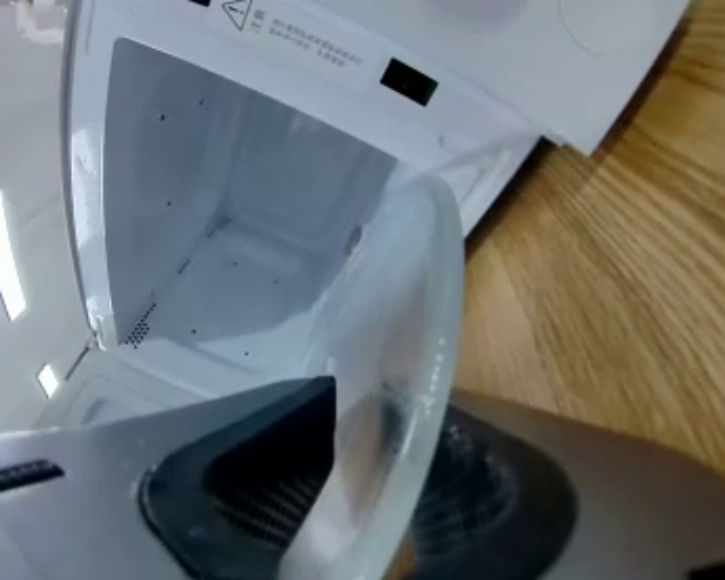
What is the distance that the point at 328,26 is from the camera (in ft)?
0.31

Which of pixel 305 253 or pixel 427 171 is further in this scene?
pixel 305 253

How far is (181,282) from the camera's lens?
34.4 centimetres

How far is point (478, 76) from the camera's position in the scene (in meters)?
0.08

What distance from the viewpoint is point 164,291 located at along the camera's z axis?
0.32 metres

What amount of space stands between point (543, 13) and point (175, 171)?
0.32 meters

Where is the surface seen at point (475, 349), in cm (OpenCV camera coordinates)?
(5.6, 3.1, 15.5)

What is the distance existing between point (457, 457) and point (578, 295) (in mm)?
72

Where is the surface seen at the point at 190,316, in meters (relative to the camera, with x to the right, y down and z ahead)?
(-0.187, 0.033, 0.328)

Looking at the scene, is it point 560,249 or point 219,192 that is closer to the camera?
point 560,249

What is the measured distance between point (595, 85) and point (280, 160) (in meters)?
0.36

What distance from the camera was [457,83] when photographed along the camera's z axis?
106 mm

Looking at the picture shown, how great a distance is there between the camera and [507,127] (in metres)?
0.12

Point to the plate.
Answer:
(396, 351)

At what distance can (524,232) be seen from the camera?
14.4 centimetres

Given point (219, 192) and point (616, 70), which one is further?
point (219, 192)

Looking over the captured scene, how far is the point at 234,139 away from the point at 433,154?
12.37 inches

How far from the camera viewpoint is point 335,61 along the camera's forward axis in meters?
0.10
